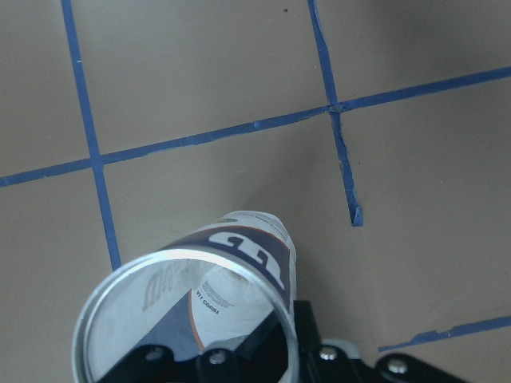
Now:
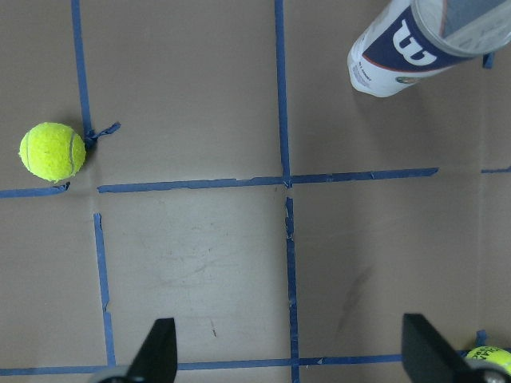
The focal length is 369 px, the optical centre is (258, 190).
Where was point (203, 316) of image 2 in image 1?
out of view
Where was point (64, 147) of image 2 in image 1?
out of view
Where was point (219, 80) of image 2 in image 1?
[49, 287]
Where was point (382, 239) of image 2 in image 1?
out of view
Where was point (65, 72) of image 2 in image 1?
out of view
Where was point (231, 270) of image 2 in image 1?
out of view
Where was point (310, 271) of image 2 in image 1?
out of view
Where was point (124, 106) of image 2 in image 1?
out of view
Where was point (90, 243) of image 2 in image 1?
out of view
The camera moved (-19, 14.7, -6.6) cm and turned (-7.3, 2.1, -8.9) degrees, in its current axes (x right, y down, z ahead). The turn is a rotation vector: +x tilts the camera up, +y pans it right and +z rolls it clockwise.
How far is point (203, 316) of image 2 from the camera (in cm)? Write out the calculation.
In image 1: out of view, so can't triangulate
Depth ≈ 47.8 cm
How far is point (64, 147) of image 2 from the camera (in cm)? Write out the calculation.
In image 1: out of view, so can't triangulate
Depth ≈ 40.4 cm
